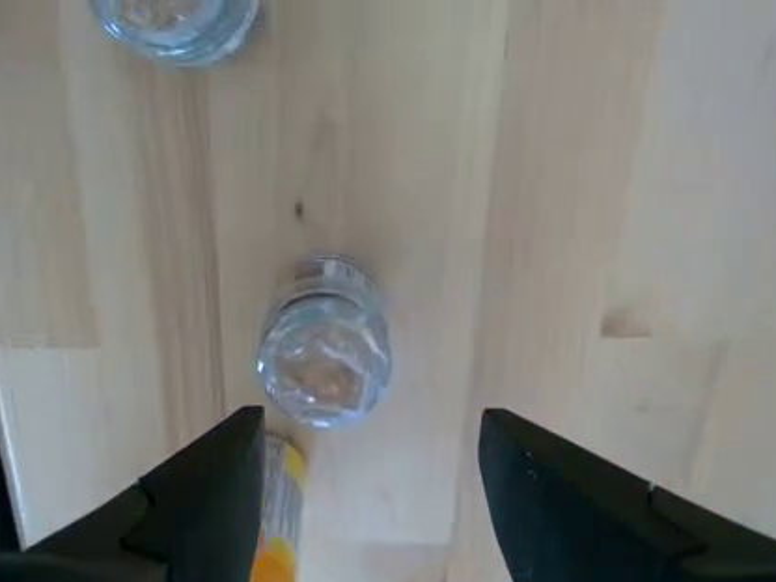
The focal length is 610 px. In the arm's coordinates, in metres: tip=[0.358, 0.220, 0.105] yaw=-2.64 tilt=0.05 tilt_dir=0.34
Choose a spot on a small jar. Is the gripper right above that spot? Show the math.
Small jar: at (323, 359)
Going straight down, the gripper lands at: (369, 299)
Gap right in the image ≈ -0.013 m
Gap up in the image ≈ -0.010 m
Image right, in the arm's axes = (cos(yaw), sin(yaw)) = (cos(-2.64), sin(-2.64)) = (-0.877, -0.481)
Image up, in the arm's axes = (-sin(yaw), cos(yaw)) = (0.481, -0.877)
Move = gap right * image right + gap up * image up = -0.013 * (-0.877, -0.481) + (-0.010) * (0.481, -0.877) = (0.007, 0.015) m
Goal = tip + move = (0.358, 0.220) + (0.007, 0.015) = (0.365, 0.235) m
Length of the move = sqrt(0.007^2 + 0.015^2) = 0.017 m
Lined up (within 0.02 m)? 0.017 < 0.02, so yes
